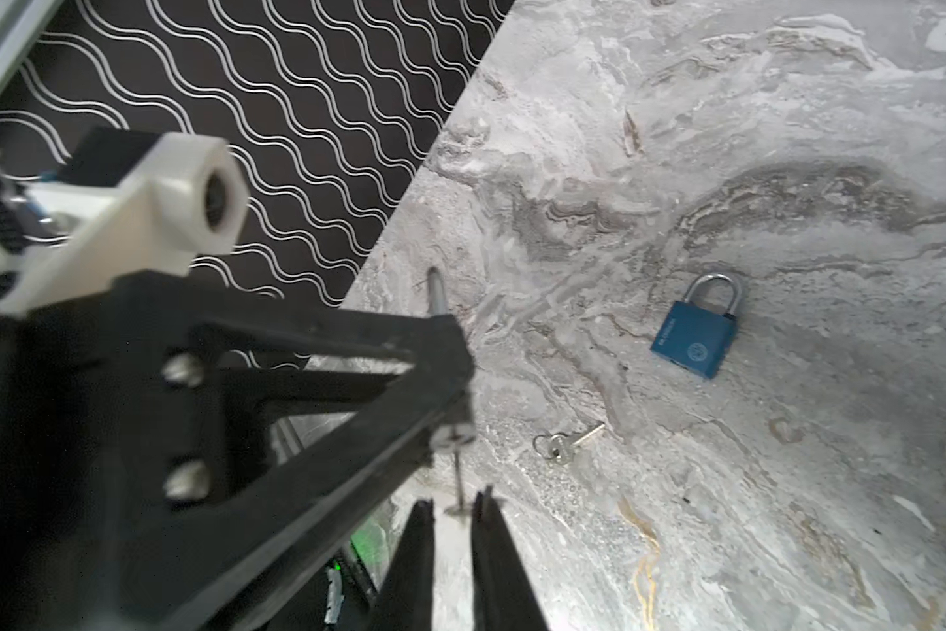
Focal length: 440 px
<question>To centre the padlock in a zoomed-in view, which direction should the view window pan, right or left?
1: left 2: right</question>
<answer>2</answer>
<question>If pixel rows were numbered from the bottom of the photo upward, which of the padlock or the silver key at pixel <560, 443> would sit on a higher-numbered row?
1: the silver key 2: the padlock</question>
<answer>2</answer>
